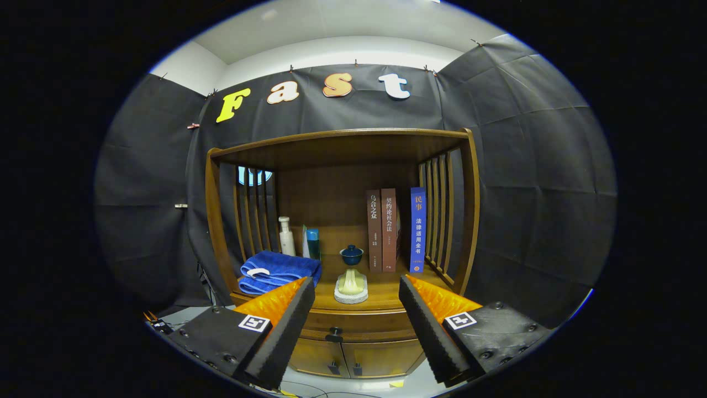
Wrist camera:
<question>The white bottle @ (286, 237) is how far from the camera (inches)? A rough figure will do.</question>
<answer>Its depth is about 21 inches.</answer>
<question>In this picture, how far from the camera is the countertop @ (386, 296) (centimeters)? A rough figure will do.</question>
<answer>Close to 36 centimeters.</answer>
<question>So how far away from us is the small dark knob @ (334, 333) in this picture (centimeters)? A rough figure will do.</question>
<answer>Close to 29 centimeters.</answer>
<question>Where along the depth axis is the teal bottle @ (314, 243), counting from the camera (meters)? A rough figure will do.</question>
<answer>I'd estimate 0.52 meters.</answer>
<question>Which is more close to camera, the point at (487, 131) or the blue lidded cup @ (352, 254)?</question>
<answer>The blue lidded cup @ (352, 254) is the nearer one.</answer>
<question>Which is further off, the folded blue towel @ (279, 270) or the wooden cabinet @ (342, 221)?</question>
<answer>I'd go with the wooden cabinet.</answer>
